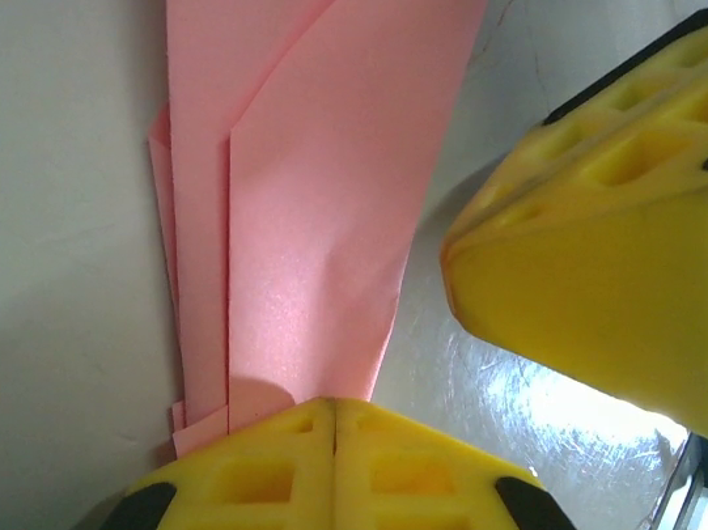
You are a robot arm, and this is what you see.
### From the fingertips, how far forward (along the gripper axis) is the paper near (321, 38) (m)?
0.027 m

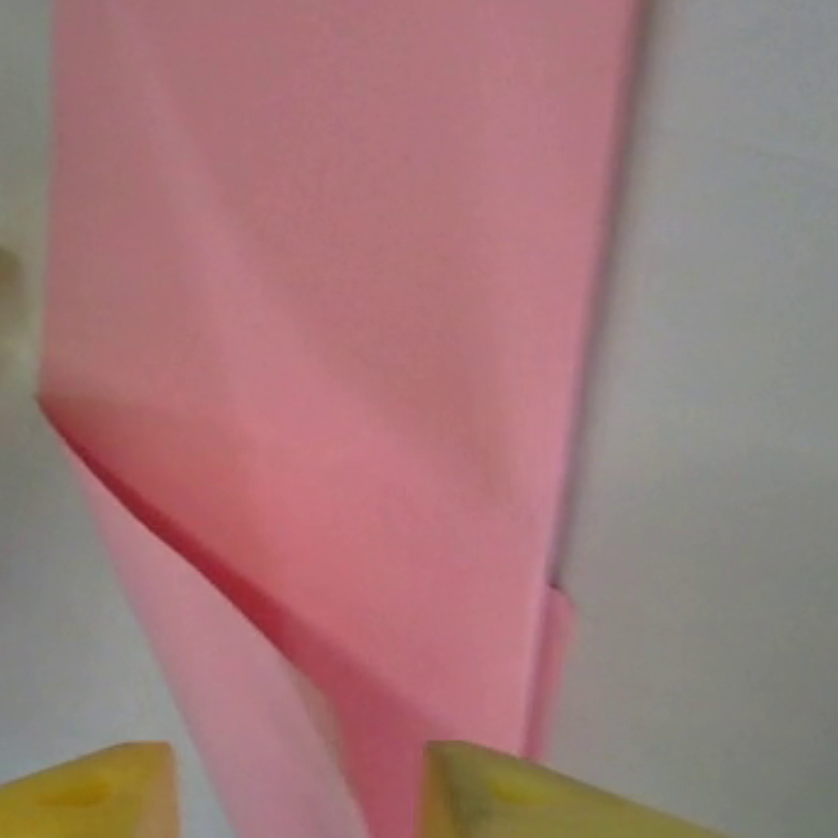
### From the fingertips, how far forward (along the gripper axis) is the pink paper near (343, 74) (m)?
0.055 m

